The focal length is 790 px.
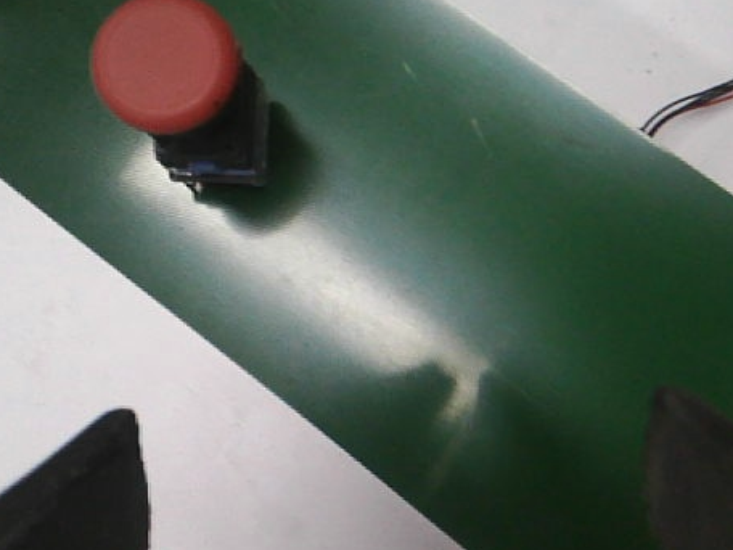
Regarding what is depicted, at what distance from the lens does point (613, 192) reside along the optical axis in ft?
0.88

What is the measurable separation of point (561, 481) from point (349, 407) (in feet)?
0.24

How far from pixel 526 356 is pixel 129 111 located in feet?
0.48

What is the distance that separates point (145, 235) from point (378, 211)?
8.1 centimetres

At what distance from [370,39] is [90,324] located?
0.17 metres

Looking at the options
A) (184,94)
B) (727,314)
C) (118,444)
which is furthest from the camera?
(727,314)

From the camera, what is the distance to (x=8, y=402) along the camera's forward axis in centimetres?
34.0

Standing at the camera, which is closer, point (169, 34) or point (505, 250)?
point (169, 34)

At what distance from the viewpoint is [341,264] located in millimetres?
270

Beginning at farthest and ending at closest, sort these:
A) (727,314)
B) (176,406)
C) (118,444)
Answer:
1. (176,406)
2. (727,314)
3. (118,444)

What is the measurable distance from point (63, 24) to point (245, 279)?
0.12 m

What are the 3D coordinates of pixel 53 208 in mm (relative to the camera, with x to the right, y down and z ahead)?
(-109, -23, 279)

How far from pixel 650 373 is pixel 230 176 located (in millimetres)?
150

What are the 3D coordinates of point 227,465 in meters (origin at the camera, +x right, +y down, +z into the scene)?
(-0.057, 0.078, 0.333)

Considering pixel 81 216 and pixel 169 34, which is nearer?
pixel 169 34

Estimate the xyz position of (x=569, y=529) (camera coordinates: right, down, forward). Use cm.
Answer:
(6.5, 8.1, 25.5)

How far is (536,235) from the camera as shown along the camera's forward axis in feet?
0.88

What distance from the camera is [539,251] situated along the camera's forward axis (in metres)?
0.27

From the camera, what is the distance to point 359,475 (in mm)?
329

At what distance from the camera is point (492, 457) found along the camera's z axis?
0.26 meters

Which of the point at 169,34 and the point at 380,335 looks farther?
the point at 380,335

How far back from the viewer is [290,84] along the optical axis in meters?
0.28

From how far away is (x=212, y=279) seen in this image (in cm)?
27.2
